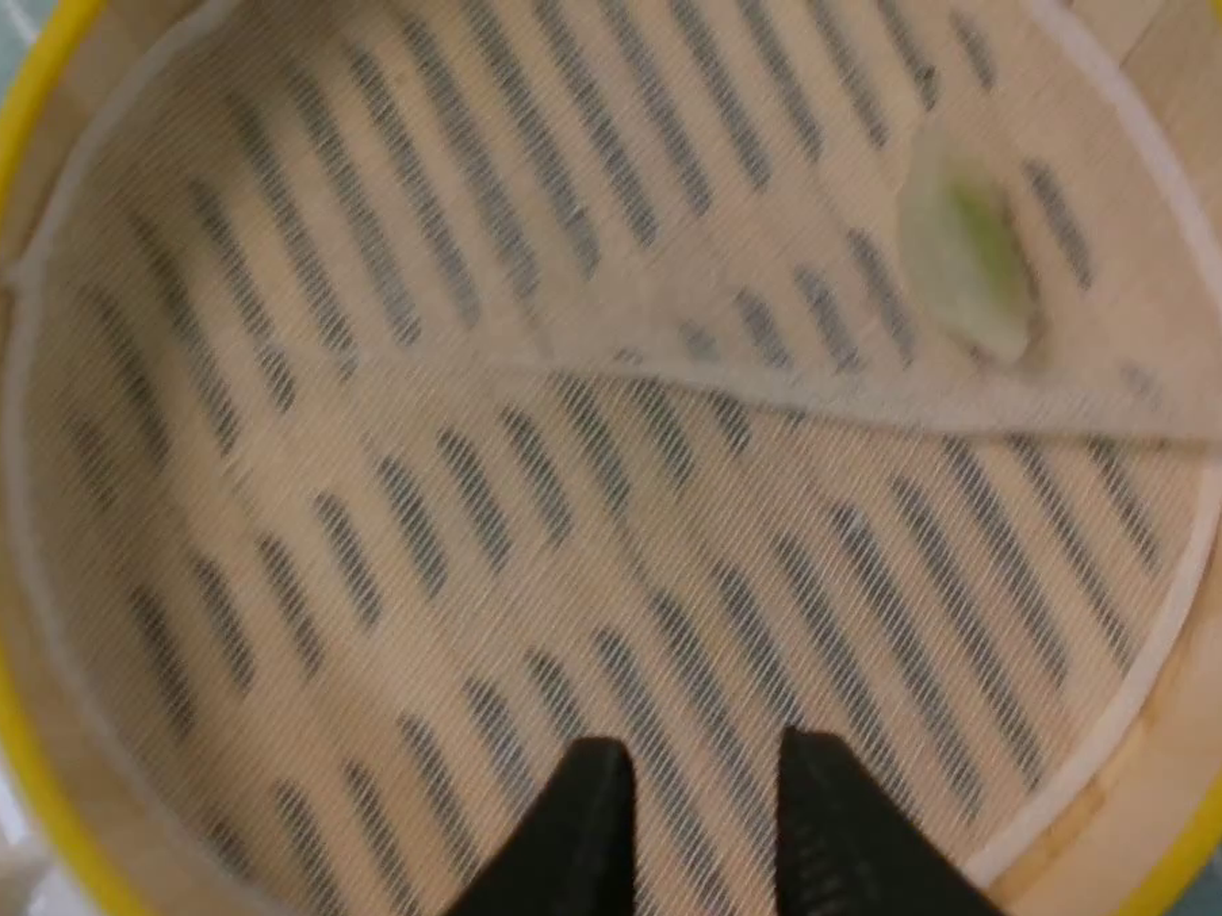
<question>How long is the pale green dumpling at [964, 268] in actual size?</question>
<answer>5.4 centimetres</answer>
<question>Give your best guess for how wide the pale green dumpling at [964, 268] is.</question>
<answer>2.5 centimetres</answer>
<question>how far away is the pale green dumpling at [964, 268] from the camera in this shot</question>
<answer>26.5 centimetres</answer>
